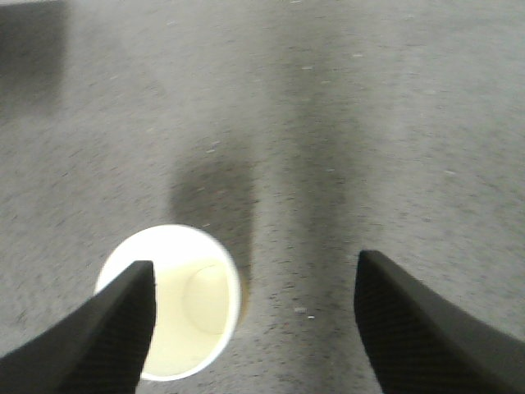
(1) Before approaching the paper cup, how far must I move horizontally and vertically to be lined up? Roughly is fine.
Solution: Left by 47 mm, down by 157 mm
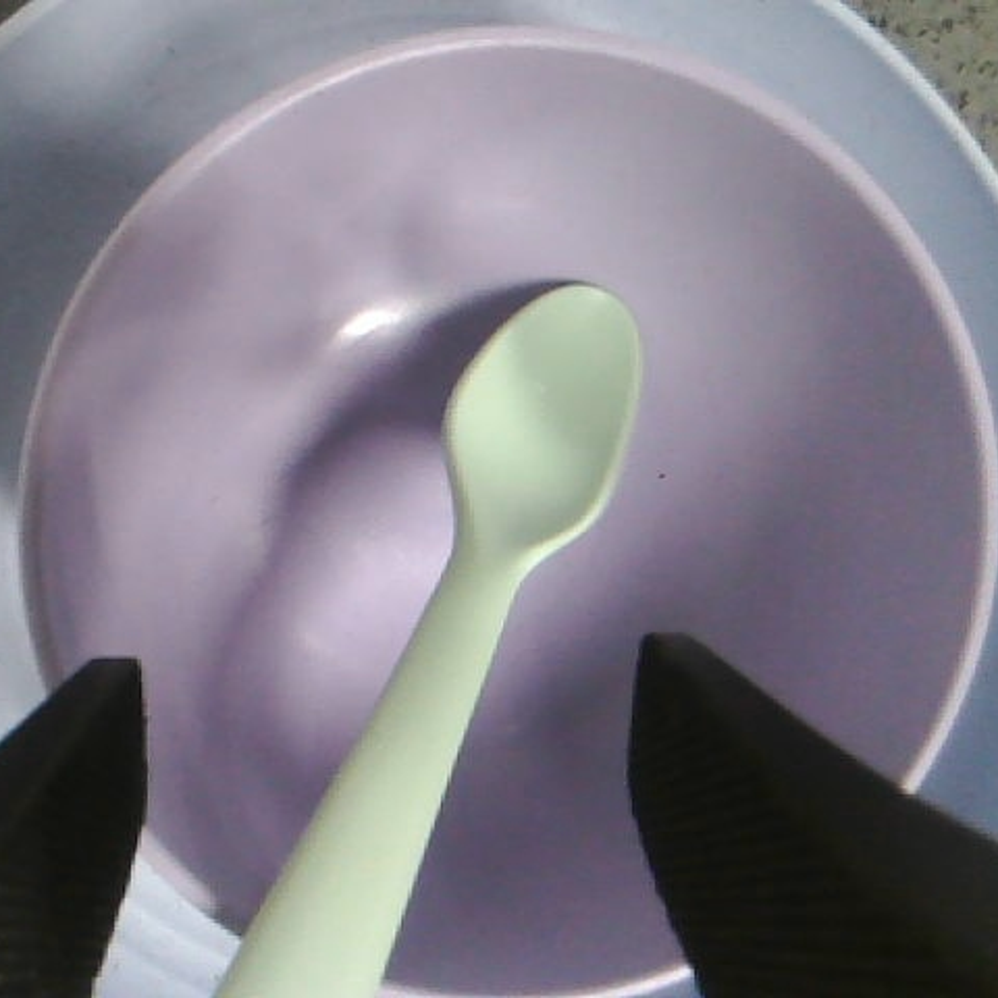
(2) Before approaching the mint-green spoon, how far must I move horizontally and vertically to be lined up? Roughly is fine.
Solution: Right by 28 mm, up by 13 mm
